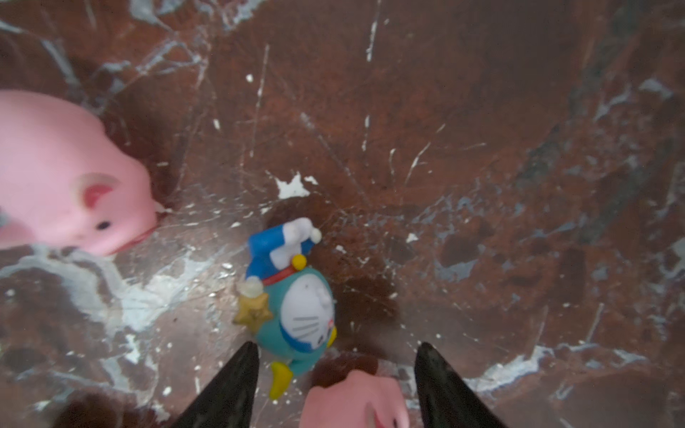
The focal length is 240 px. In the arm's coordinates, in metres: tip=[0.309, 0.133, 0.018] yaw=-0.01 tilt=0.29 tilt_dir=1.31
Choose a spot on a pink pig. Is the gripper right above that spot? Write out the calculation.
Pink pig: pixel (356, 402)
Spot straight below the gripper: (329, 335)
Gap right in the picture ≈ 0.009 m
Gap up in the picture ≈ -0.015 m
Picture right, in the arm's axes = (cos(yaw), sin(yaw)) = (cos(-0.01), sin(-0.01)) = (1.000, -0.010)
Picture up, in the arm's axes = (-sin(yaw), cos(yaw)) = (0.010, 1.000)
Move = gap right * picture right + gap up * picture up = 0.009 * (1.000, -0.010) + (-0.015) * (0.010, 1.000) = (0.009, -0.015) m
New position = tip + move = (0.309, 0.133) + (0.009, -0.015) = (0.318, 0.118) m
Distance to move = sqrt(0.009^2 + (-0.015)^2) = 0.017 m
Lined up (within 0.02 m)? 0.017 < 0.02, so yes
